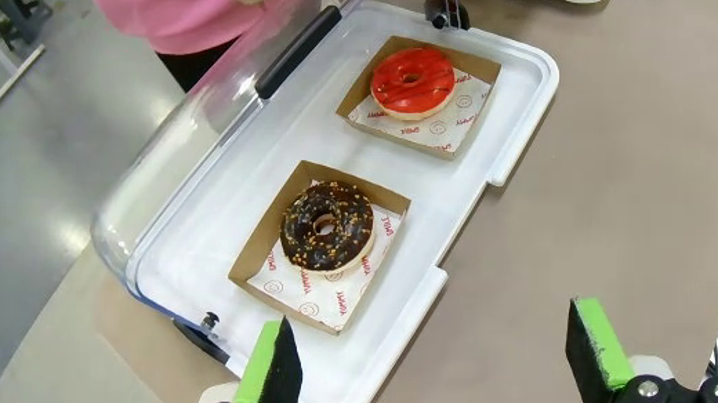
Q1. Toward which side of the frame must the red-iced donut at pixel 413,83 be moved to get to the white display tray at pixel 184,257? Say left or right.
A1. left

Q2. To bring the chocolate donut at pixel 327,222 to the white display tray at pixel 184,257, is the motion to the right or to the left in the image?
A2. left

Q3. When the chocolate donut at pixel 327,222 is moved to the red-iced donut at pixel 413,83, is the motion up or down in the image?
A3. up

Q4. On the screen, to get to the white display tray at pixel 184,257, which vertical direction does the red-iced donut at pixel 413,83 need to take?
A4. down

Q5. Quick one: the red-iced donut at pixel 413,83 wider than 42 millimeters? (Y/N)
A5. Y

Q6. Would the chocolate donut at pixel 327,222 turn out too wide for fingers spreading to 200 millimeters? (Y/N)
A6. N

